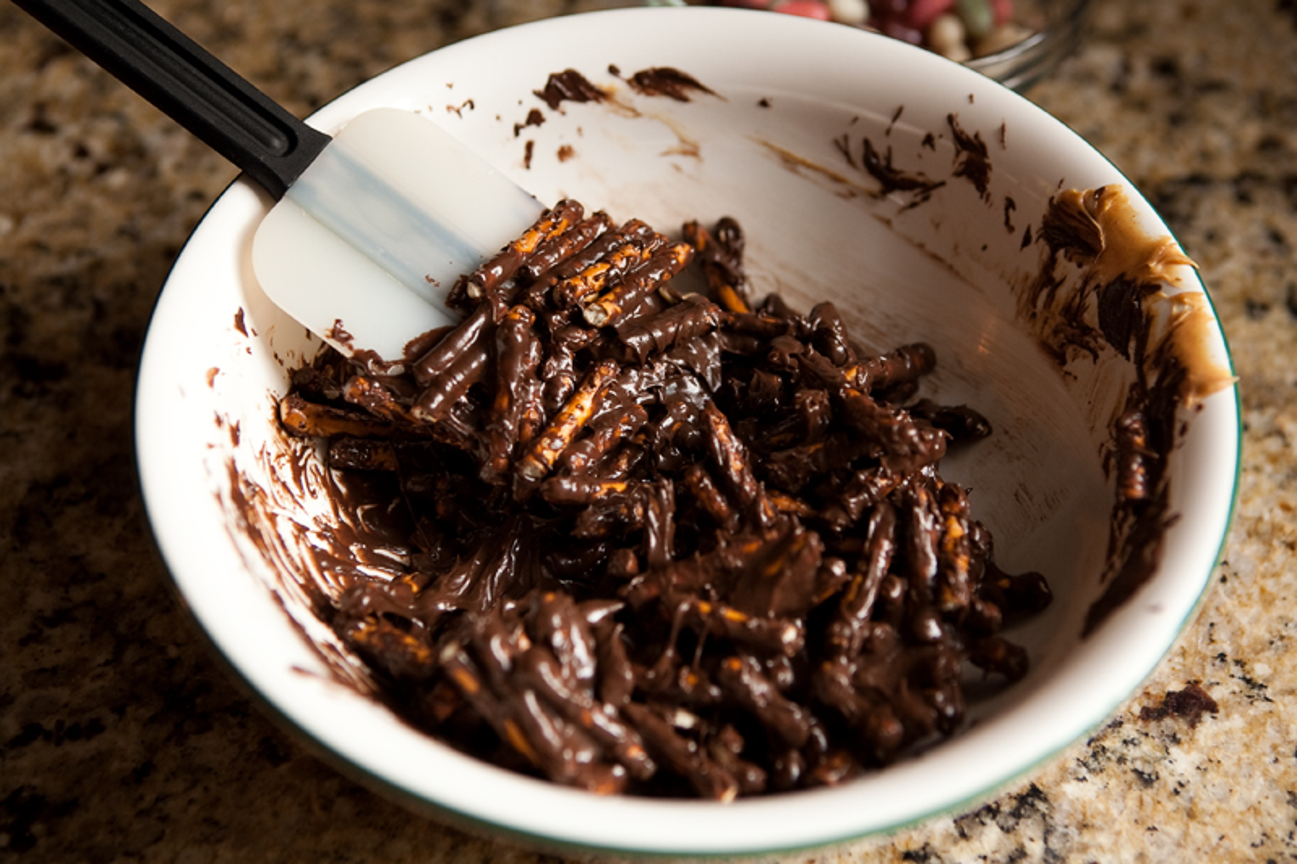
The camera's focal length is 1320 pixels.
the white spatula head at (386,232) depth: 0.330 meters
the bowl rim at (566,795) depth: 0.245 meters
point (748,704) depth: 0.272 meters
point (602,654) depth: 0.277 meters
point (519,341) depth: 0.313 meters
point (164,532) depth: 0.269 meters
